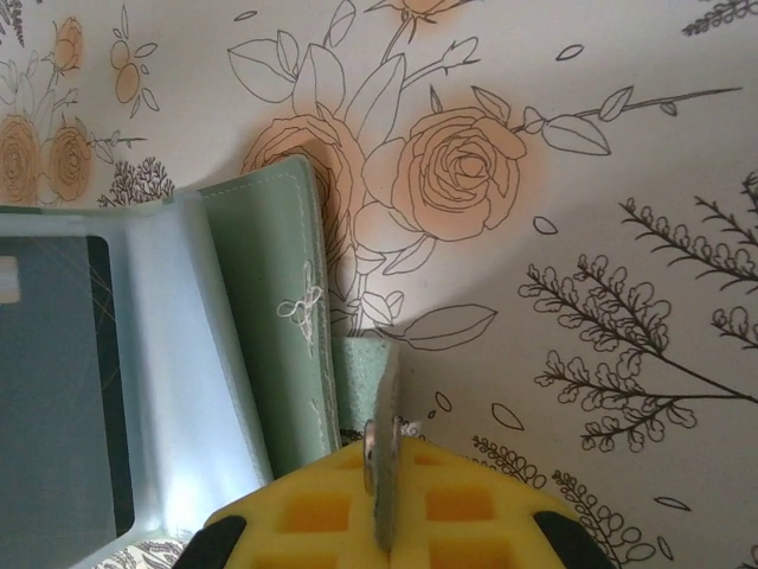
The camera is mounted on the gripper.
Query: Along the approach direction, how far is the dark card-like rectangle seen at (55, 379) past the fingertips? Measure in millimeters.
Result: I'd say 25 millimeters.
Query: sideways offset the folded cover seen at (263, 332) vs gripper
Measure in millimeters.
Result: My estimate is 30 millimeters left.
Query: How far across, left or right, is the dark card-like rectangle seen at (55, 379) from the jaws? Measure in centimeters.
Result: Around 8.3 centimeters left.
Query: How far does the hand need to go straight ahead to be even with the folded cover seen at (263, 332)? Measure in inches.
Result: Estimated 1.1 inches.
